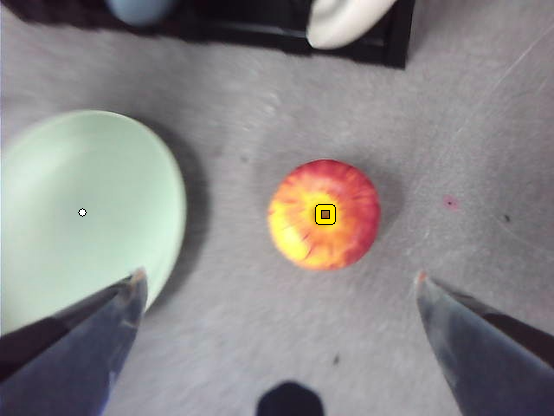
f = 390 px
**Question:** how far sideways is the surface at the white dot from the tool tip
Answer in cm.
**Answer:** Estimate: 17.0 cm left.

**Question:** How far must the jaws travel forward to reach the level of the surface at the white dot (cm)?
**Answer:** Something like 19.4 cm.

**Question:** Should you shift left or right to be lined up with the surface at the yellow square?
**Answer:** The answer is right.

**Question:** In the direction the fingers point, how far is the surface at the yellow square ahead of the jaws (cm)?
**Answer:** 9.8 cm more.

